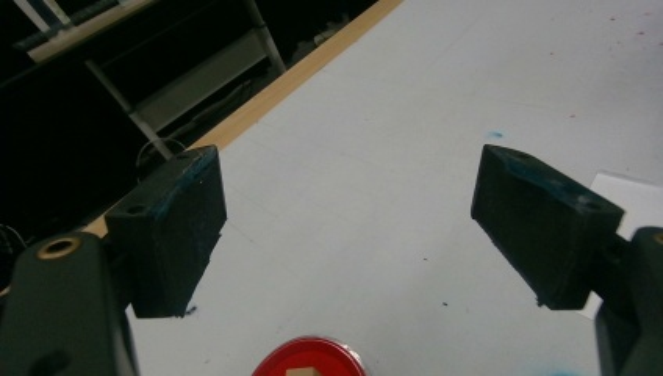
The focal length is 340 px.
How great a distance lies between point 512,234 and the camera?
0.289 ft

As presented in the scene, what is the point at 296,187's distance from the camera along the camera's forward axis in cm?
32.3

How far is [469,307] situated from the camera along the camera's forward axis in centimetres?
20.1

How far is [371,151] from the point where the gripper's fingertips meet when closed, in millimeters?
222

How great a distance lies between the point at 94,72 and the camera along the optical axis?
136.9 centimetres

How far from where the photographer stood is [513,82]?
326mm

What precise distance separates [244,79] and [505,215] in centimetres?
191.7

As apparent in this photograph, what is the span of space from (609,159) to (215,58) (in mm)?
1759

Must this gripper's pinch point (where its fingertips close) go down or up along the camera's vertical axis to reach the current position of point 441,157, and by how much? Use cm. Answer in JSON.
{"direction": "up", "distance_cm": 2.2}

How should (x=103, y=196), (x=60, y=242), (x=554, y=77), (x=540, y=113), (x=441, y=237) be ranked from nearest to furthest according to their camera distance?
1. (x=60, y=242)
2. (x=441, y=237)
3. (x=540, y=113)
4. (x=554, y=77)
5. (x=103, y=196)

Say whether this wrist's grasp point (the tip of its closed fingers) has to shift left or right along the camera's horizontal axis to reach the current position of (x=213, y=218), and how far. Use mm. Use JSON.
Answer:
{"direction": "left", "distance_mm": 39}

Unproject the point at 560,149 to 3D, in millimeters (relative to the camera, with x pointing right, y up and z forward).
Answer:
(174, 29, 256)

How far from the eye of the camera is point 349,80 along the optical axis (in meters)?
0.430

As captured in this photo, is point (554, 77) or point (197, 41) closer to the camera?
point (554, 77)

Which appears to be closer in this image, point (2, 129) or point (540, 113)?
point (540, 113)

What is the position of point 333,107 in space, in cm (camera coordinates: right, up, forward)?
(0.2, 9.5, 39.8)

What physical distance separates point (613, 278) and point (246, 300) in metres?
0.234

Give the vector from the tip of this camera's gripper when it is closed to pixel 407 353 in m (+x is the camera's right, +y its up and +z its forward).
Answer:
(0.039, -0.100, 0.087)

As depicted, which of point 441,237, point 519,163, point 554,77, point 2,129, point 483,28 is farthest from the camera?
point 2,129

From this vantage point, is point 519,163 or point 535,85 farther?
point 535,85

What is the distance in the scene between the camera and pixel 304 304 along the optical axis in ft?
0.778

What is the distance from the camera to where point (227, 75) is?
1764mm

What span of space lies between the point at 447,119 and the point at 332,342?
0.225 m

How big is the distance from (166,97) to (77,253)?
5.765 feet

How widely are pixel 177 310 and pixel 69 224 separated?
1.976m

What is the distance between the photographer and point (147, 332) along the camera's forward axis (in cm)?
26.1

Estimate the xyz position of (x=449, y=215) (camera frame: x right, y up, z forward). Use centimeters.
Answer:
(8.6, -2.0, 24.9)
